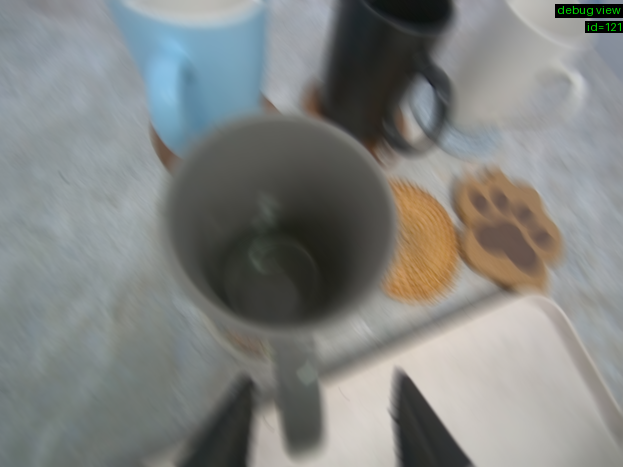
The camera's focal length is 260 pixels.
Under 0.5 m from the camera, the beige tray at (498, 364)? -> yes
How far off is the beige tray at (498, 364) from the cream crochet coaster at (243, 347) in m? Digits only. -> 0.199
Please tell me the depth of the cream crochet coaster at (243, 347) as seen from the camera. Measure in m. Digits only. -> 0.174
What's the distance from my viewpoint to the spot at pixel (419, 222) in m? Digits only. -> 0.237
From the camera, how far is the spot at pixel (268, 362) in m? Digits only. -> 0.175
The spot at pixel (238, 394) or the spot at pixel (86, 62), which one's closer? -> spot at pixel (238, 394)
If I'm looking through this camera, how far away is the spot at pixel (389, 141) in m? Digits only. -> 0.233
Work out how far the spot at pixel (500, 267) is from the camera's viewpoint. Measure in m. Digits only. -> 0.232
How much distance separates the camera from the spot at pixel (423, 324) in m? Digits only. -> 0.207
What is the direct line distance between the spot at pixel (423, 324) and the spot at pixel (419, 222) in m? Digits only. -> 0.084
